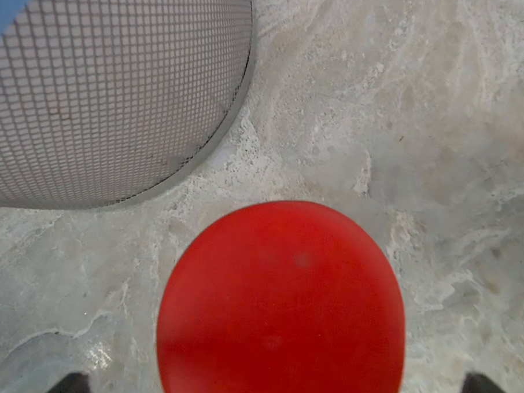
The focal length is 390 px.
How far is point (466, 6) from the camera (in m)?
0.244
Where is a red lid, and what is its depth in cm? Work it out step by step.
Position in the image: (280, 339)
Edges: (157, 343), (403, 343)
Span in the image = 403 - 157 = 246 px
True span ≈ 6.4 cm
Depth = focal length * true span / span in the image = 390 * 6.4 / 246 = 10.1 cm
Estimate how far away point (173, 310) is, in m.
0.105
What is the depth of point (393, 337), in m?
0.098
